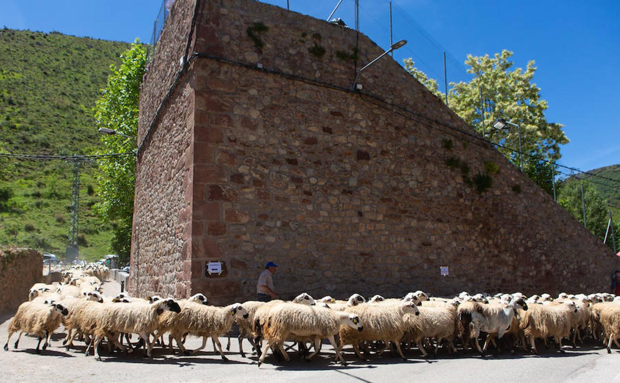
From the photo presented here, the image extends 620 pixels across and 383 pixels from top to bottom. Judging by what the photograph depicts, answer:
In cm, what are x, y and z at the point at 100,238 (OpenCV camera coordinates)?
(-2483, 553, 5634)

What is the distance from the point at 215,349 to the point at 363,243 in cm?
516

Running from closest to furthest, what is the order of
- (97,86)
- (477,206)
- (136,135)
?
(477,206) → (136,135) → (97,86)

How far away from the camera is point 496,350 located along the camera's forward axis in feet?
29.8

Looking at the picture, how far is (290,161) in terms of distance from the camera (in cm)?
1105

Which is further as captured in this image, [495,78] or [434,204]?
[495,78]

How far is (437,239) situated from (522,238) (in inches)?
171

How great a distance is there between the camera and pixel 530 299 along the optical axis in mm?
10852

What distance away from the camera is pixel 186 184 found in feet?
33.5

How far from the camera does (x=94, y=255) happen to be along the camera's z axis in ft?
167

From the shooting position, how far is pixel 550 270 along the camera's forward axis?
1680 centimetres

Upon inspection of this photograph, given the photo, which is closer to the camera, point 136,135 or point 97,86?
point 136,135

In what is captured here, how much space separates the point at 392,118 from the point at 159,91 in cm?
695

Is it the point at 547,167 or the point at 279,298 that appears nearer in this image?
the point at 279,298

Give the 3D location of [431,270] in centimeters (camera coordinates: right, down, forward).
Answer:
(335, 219, 1313)

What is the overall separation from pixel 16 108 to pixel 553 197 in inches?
2383

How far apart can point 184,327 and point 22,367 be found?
7.32 feet

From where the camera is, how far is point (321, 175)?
11445 millimetres

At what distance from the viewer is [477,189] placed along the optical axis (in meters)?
14.9

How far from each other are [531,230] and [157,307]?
13.4 meters

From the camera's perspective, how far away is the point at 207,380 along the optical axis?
233 inches

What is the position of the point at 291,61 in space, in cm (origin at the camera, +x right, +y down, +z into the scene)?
(-45, -315, 1152)

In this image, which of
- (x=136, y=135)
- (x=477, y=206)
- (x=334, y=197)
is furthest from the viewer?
(x=136, y=135)
